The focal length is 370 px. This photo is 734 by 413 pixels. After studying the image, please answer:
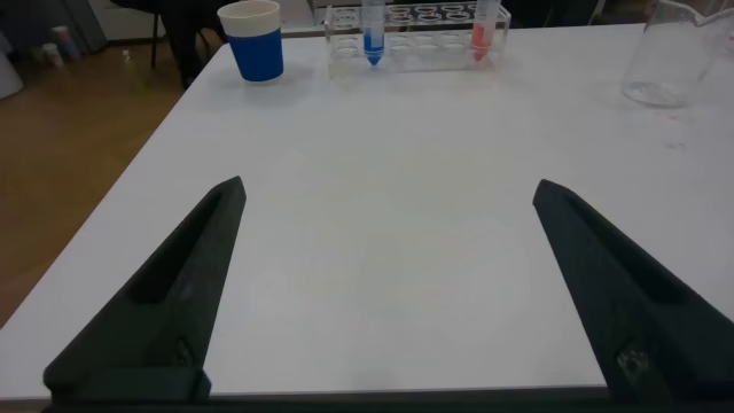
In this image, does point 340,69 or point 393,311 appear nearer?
point 393,311

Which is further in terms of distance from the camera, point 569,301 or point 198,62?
point 198,62

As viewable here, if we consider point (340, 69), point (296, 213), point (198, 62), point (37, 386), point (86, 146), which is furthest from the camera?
point (198, 62)

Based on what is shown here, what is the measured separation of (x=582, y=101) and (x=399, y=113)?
219 millimetres

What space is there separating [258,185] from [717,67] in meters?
0.613

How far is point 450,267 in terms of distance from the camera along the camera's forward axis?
26.9 cm

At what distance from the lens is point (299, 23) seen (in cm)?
200.1

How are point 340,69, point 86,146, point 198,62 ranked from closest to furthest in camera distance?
1. point 340,69
2. point 86,146
3. point 198,62

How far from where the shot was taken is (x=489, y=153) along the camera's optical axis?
370mm

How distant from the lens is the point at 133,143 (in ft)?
5.755

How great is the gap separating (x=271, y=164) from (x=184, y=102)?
198 mm

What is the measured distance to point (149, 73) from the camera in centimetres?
237.2

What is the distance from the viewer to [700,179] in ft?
1.079

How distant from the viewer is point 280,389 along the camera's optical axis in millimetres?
211

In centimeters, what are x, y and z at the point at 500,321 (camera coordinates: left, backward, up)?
(-8.9, -23.6, -7.4)

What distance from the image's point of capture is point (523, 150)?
0.371 meters

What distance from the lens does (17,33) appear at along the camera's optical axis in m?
2.544

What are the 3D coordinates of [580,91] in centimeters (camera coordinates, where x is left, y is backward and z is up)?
(-27.5, -45.9, 14.3)

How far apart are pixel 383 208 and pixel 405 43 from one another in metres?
0.363

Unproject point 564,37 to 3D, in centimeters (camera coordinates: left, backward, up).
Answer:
(-32.8, -59.1, 27.0)

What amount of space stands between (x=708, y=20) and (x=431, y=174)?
0.305m

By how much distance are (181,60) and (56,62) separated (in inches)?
49.15
